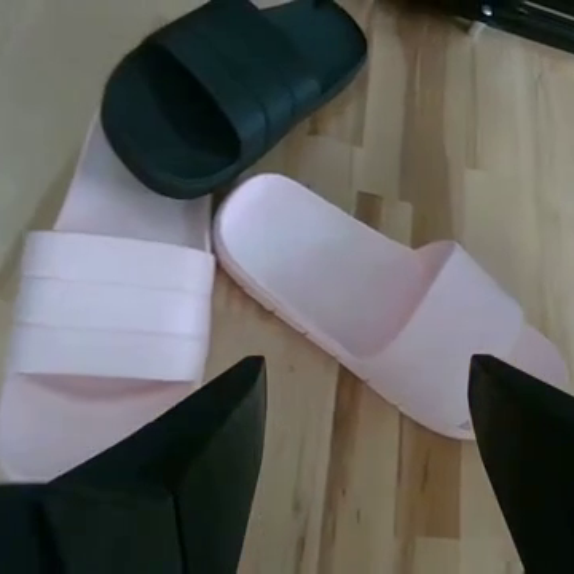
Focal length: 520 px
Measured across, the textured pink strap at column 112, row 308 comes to 93 mm.
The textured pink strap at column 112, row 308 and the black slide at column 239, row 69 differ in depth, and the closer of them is the textured pink strap.
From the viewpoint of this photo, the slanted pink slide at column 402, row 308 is 303 mm away.
